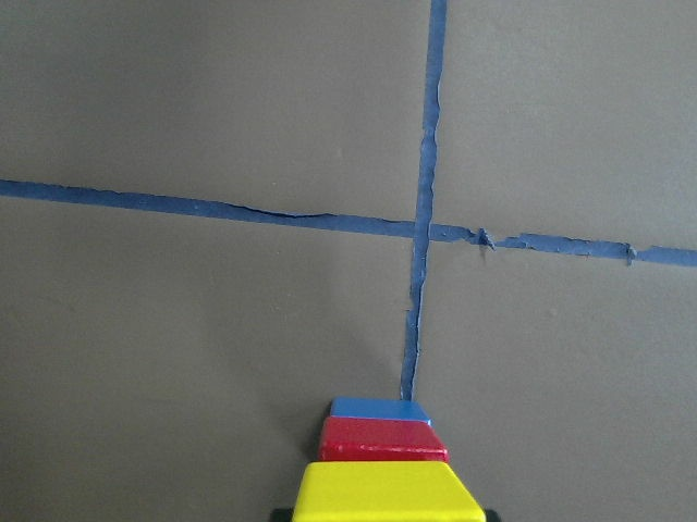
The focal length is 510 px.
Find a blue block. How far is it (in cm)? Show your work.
Position in the image: (344, 407)
Edges: (332, 405), (425, 413)
Size in pixels = sqrt((425 - 332)^2 + (413 - 405)^2) = 93 px
Real size ≈ 4.9 cm
Depth = focal length * real size / size in pixels = 510 * 4.9 / 93 = 26.9 cm
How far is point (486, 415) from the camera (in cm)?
29.2
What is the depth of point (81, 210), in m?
0.296
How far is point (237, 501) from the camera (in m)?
0.284
